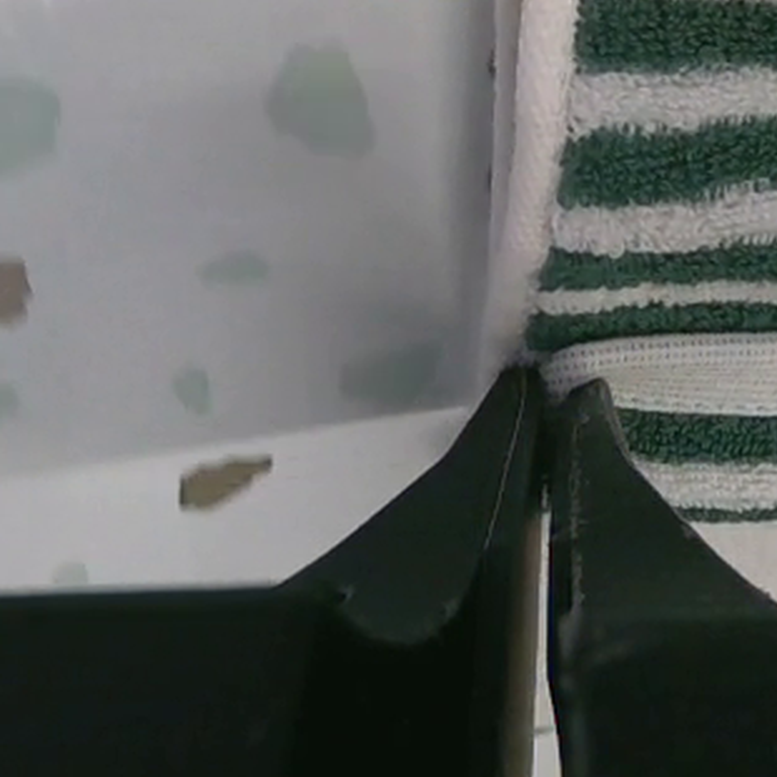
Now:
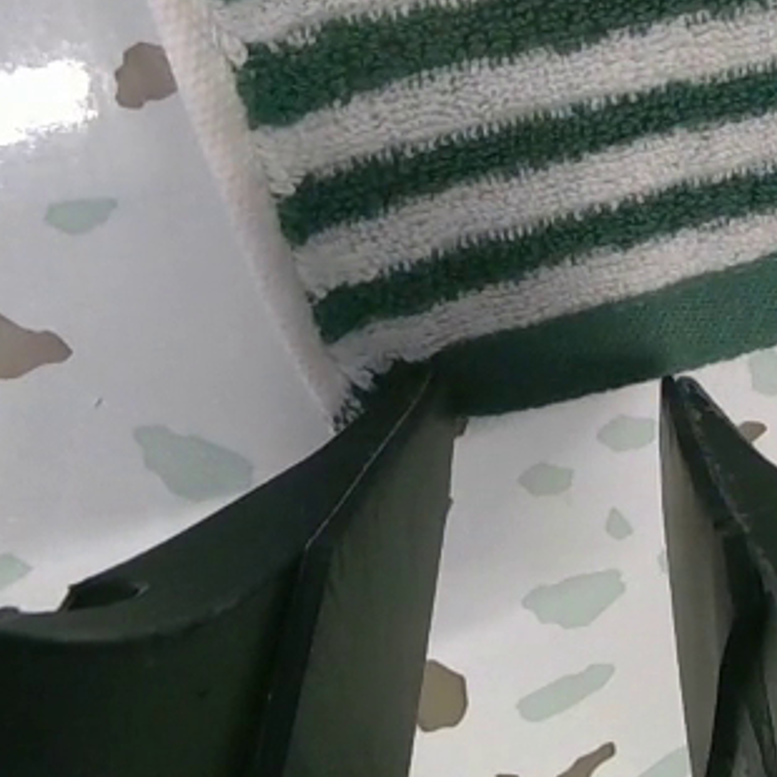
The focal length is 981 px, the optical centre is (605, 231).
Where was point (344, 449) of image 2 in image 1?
on the gripper
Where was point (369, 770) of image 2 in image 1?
on the gripper
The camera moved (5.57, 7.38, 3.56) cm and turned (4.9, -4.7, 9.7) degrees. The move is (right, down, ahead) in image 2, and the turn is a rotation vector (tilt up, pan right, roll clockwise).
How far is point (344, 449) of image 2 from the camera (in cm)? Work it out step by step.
In image 1: it moves with the camera, so can't triangulate
Depth ≈ 10.7 cm
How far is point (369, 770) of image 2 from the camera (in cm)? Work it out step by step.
In image 1: it moves with the camera, so can't triangulate
Depth ≈ 9.3 cm
